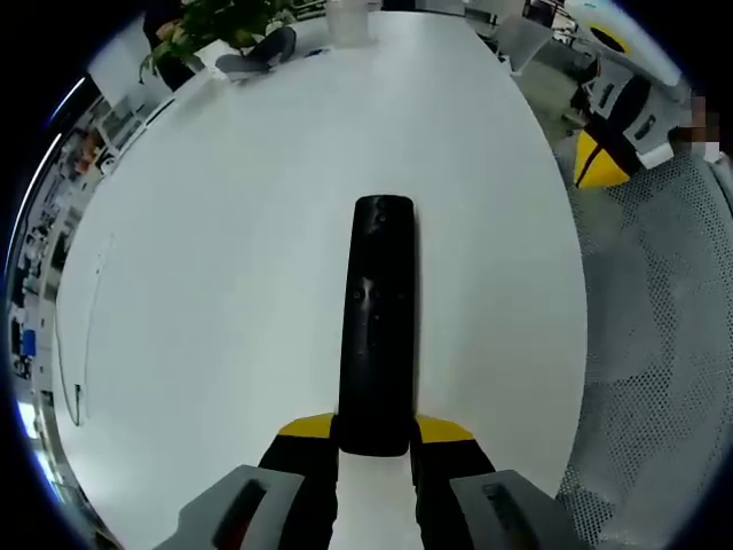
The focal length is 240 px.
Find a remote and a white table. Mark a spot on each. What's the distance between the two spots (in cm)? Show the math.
Remote: at (378, 321), depth ≈ 11.6 cm
White table: at (206, 275), depth ≈ 15.3 cm
Difference in the image plane ≈ 13.6 cm
Depth difference = 15.3 - 11.6 = 3.7 cm
Distance = √(difference in the image plane² + depth difference²) = √(13.6² + 3.7²) = 14.1 cm
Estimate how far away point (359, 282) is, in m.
0.122
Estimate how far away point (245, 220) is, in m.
0.164
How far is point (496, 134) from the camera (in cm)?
18.1
